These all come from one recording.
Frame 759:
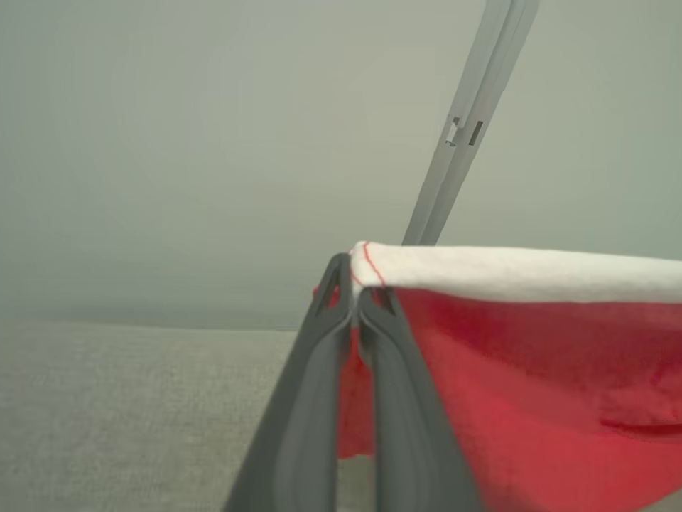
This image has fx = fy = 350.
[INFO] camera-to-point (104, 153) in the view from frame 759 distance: 16 in
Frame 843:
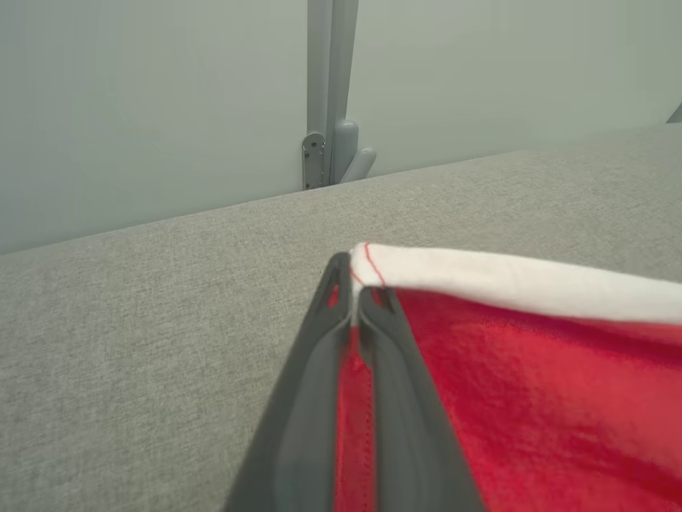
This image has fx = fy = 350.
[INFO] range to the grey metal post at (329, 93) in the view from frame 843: 18 in
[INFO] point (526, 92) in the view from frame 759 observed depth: 17 in
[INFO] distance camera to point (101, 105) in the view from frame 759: 15 in
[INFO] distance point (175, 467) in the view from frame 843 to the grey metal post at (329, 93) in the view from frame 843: 18 in
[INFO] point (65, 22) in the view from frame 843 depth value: 12 in
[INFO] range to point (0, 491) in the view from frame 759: 6 in
